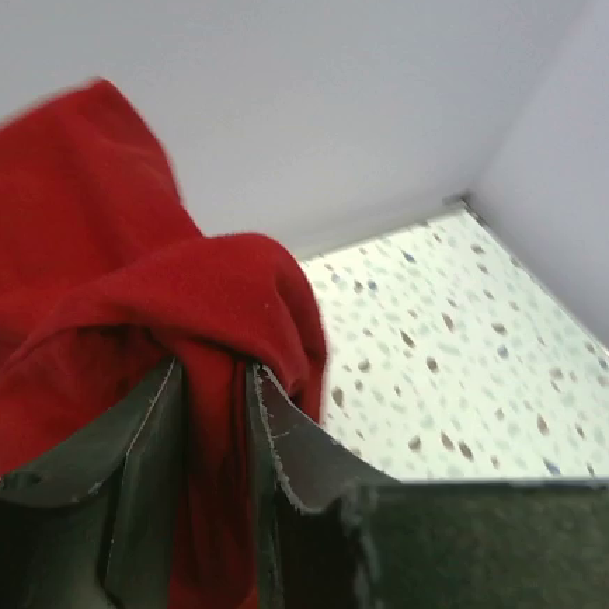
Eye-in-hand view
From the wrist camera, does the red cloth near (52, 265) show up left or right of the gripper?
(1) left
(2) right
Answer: 1
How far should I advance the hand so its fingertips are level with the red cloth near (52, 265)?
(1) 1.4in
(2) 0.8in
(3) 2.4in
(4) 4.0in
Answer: 1
